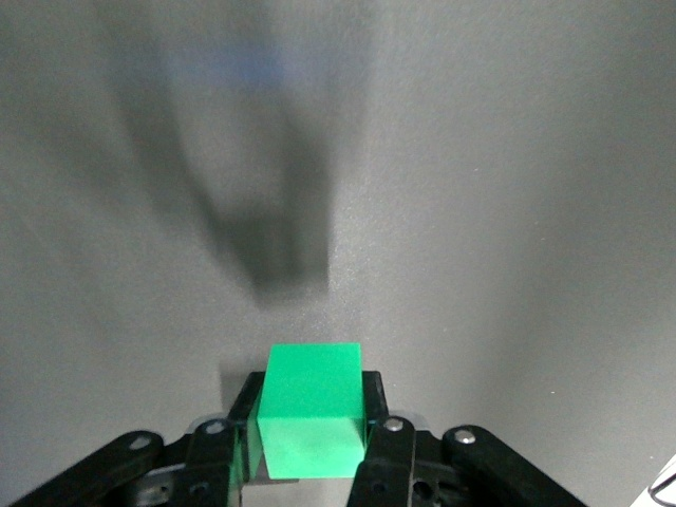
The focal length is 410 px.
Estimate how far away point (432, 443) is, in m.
0.117
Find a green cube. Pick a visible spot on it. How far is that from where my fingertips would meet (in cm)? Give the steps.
Where the fingertips would meet: at (315, 412), depth: about 16.4 cm
Green cube: at (311, 412), depth: about 13.3 cm
Forward = object depth - fingertip depth = 13.3 - 16.4 = -3.1 cm
Right of the fingertips: about 0.1 cm
Down from the fingertips: about -1.2 cm
Distance = sqrt(forward^2 + right^2 + down^2) = sqrt((-3.1)^2 + 0.1^2 + (-1.2)^2) = 3.3 cm
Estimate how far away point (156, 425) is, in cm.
23.3
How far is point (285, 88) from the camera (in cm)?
14.2
